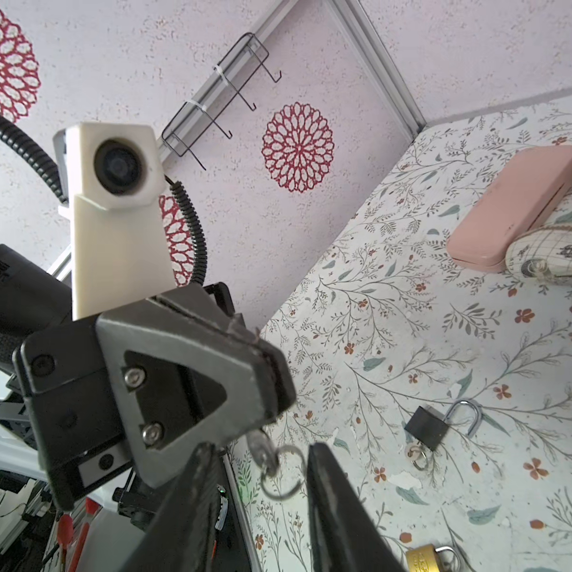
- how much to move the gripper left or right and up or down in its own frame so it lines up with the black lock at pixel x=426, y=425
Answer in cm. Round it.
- 16 cm to the right and 18 cm down.
